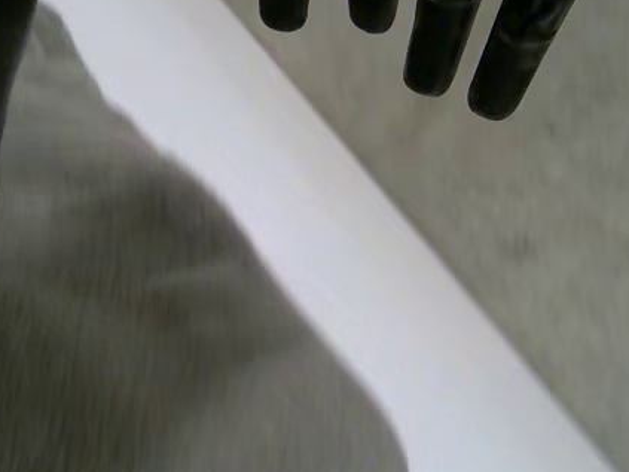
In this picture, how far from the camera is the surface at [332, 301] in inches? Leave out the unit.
17.3

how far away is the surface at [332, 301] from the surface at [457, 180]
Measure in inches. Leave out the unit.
10.2

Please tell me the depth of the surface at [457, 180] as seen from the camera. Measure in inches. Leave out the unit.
24.9

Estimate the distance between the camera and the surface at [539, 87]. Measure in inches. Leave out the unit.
23.2

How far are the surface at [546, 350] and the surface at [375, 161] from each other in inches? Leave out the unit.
10.4

